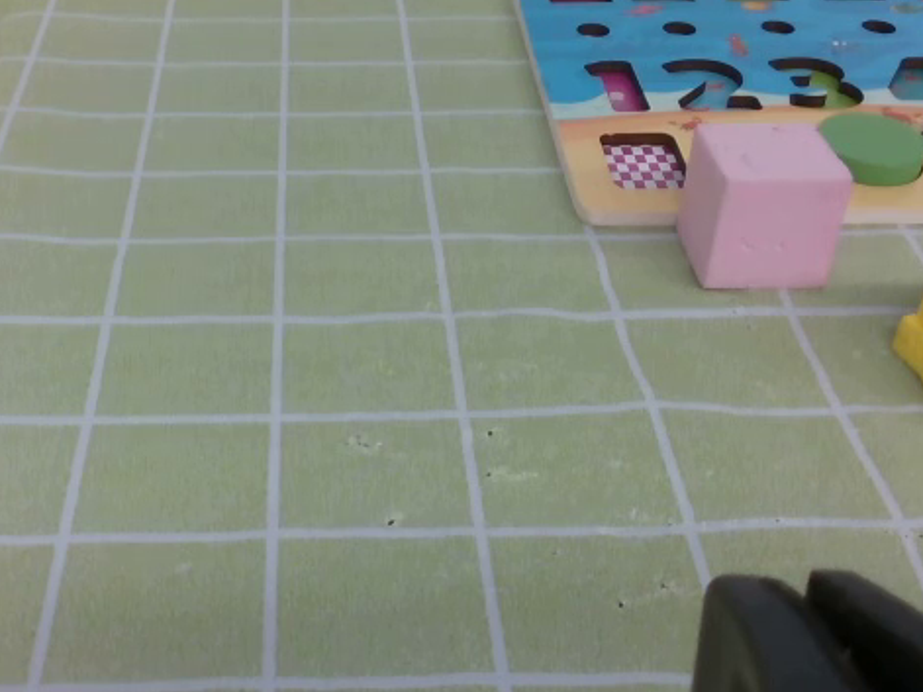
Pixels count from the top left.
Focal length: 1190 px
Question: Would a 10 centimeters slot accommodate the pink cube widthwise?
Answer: yep

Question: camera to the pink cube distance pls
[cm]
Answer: Estimated at 32.9 centimeters.

